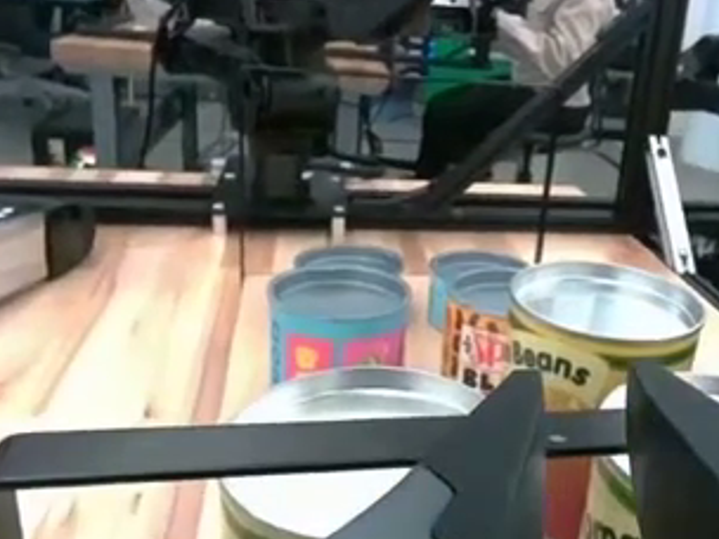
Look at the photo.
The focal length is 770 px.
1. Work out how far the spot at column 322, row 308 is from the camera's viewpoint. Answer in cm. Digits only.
37.0
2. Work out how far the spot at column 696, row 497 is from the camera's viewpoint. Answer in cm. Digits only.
7.0
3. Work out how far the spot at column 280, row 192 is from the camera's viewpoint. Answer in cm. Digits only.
77.1
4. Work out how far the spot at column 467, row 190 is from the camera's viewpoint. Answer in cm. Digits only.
80.9
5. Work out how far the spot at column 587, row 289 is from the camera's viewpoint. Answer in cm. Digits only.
26.9
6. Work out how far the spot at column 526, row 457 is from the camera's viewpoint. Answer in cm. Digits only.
7.4
